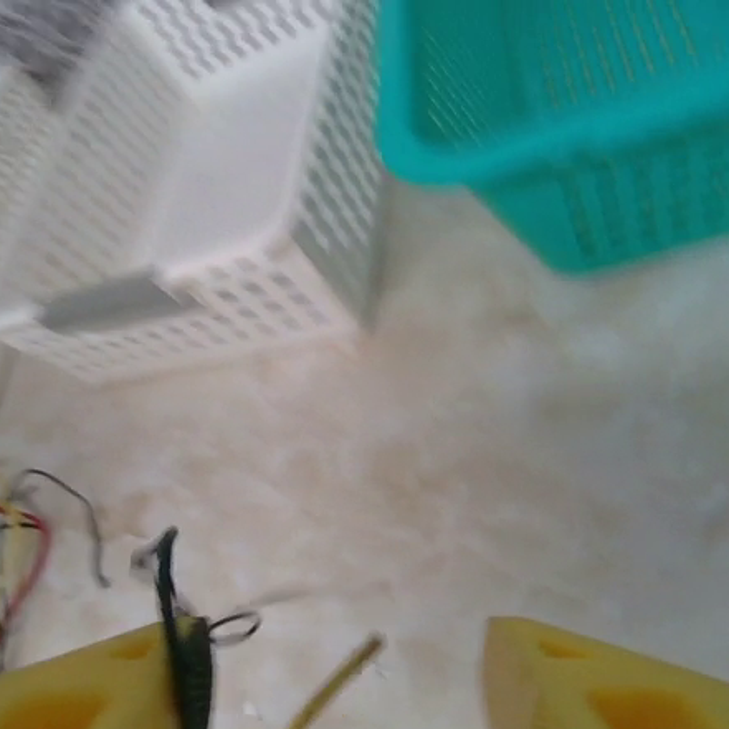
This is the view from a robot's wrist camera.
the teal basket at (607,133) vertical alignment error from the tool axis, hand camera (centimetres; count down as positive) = -6
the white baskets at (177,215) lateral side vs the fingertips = left
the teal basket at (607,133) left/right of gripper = right
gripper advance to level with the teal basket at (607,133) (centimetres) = 11
